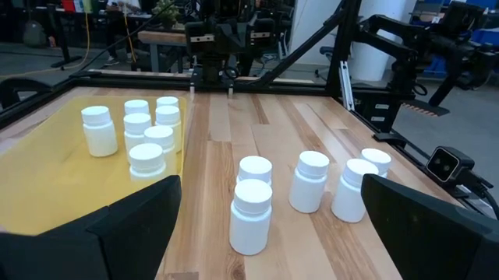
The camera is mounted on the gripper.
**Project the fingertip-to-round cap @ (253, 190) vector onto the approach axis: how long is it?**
111 mm.

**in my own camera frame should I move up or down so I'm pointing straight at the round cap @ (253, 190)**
Go down to aim at the round cap @ (253, 190).

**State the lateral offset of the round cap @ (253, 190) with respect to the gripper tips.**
8 mm left, more or less.

